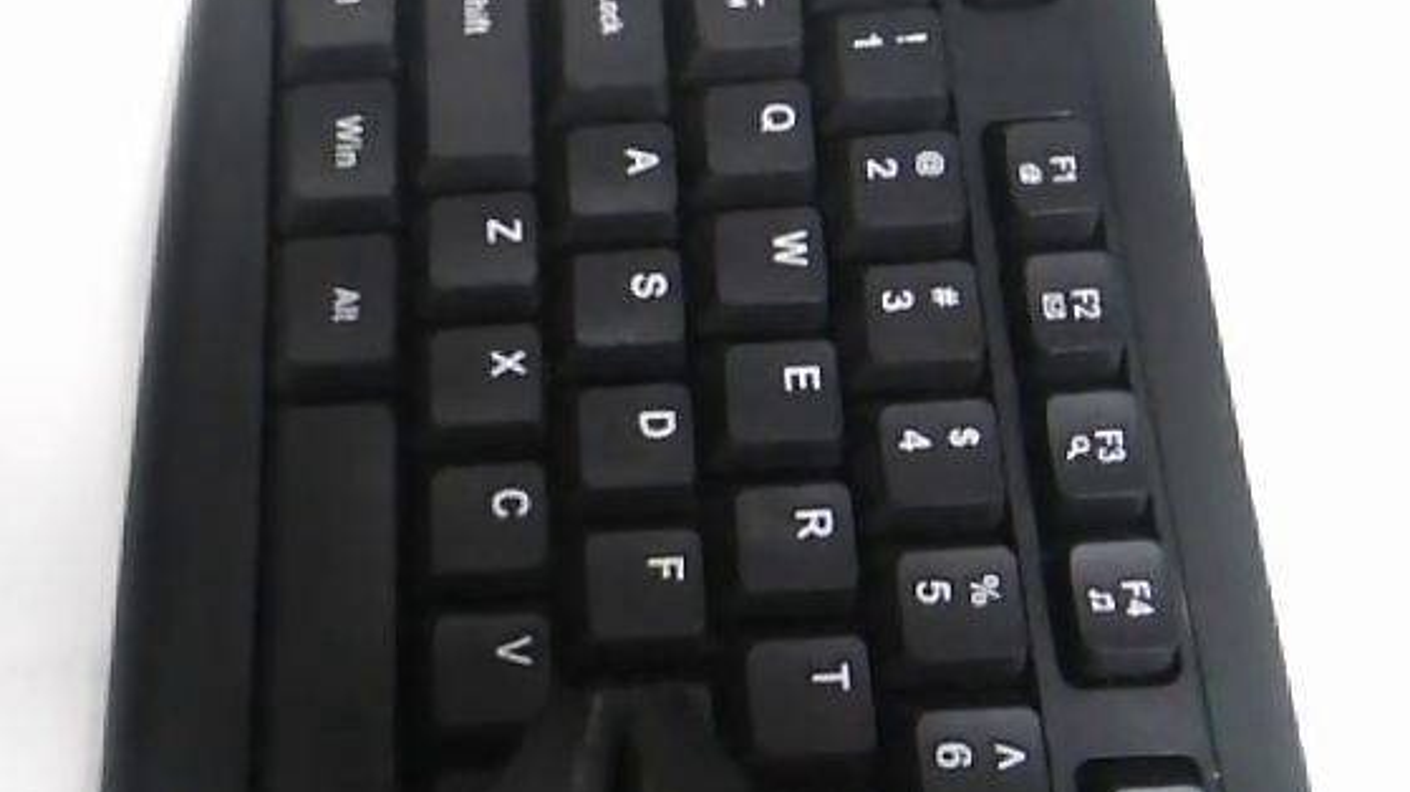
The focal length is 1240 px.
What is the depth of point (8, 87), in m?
0.20
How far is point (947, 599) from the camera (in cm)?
15.1
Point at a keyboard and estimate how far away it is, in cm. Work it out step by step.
Position in the image: (689, 311)
Edge pixels: (131, 475), (1256, 548)
Size in pixels = sqrt((1256 - 131)**2 + (548 - 475)**2) = 1127 px
Actual size ~ 14.4 cm
Distance = focal length * actual size / size in pixels = 1240 * 14.4 / 1127 = 15.8 cm
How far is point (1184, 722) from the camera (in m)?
0.15
